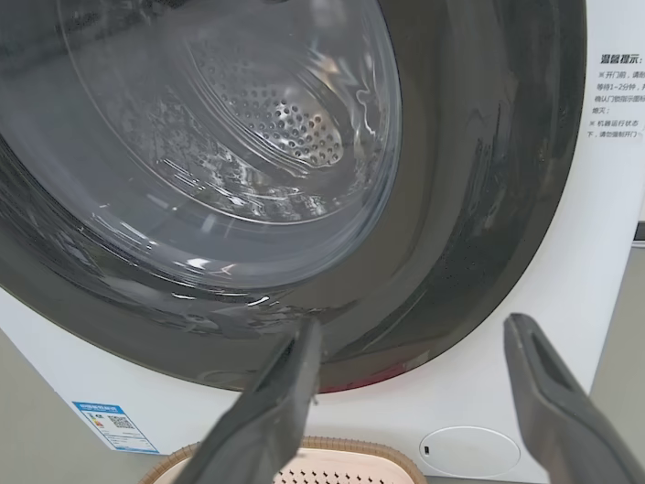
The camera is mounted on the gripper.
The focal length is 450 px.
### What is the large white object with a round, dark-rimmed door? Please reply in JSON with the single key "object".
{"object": "front-loading washing machine"}

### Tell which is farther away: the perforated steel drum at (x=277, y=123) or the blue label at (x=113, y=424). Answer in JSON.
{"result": "blue label"}

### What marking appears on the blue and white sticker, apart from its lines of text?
The sticker bears a square, QR-style code.

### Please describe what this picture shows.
The picture shows a close view of the front of a white washing machine with a round, dark-rimmed door, with two grey gripper fingers in the foreground and part of a pale pink, perforated container with a brown rim at the bottom edge.

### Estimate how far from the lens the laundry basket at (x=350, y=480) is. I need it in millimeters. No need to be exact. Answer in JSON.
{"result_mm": 461}

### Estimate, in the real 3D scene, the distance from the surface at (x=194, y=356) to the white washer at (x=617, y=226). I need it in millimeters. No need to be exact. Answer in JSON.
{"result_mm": 386}

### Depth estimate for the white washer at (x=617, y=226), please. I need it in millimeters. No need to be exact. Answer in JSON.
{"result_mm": 292}

